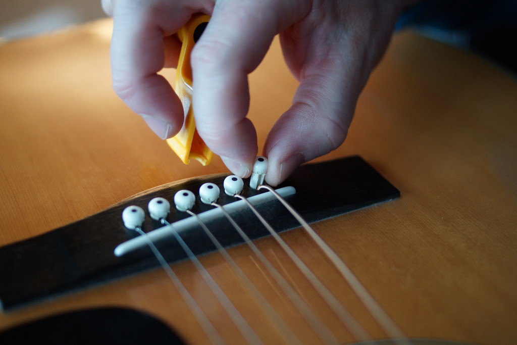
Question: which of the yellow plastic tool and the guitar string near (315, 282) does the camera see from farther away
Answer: The yellow plastic tool.

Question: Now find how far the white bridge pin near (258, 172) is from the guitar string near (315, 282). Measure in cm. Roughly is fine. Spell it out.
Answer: Five centimetres.

